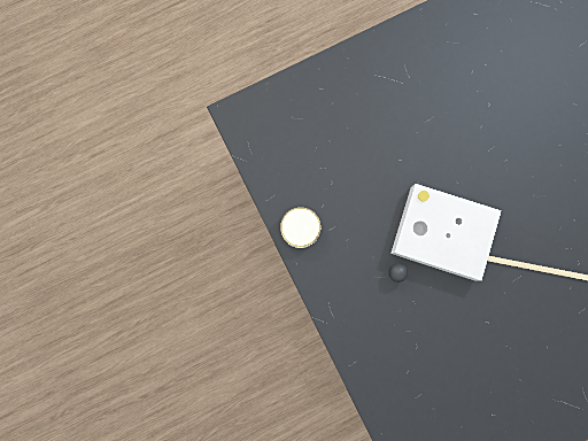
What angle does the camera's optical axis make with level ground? 83°
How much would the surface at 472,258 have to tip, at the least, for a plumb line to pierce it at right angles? 0°
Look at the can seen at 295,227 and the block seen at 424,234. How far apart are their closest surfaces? 16.0 centimeters
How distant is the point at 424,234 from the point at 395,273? 10.1 centimeters
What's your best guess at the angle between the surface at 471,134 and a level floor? 0°
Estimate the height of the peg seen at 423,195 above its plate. 0.6 centimeters
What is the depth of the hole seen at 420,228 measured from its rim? 3.7 centimeters
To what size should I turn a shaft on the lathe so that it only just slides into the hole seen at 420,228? 3.2 centimeters
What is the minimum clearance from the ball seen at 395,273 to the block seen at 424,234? 1.6 centimeters
